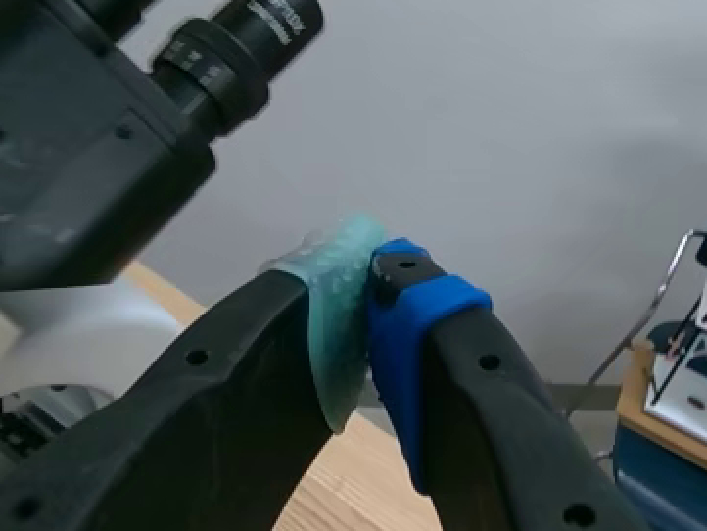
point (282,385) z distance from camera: 10.2 cm
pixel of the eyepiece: (255,26)
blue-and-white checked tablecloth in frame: N
